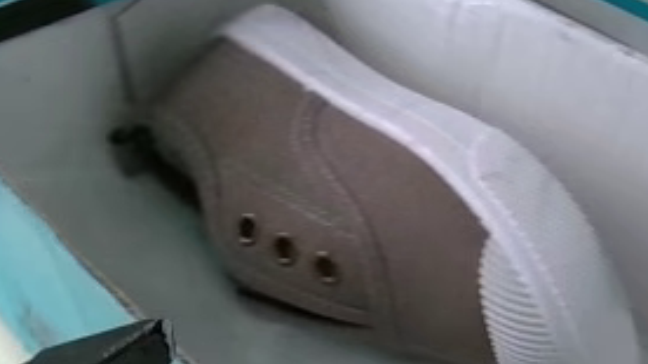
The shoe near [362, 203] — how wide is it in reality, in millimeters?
Approximately 52 millimeters.
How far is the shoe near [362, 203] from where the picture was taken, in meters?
Approximately 0.197 meters.
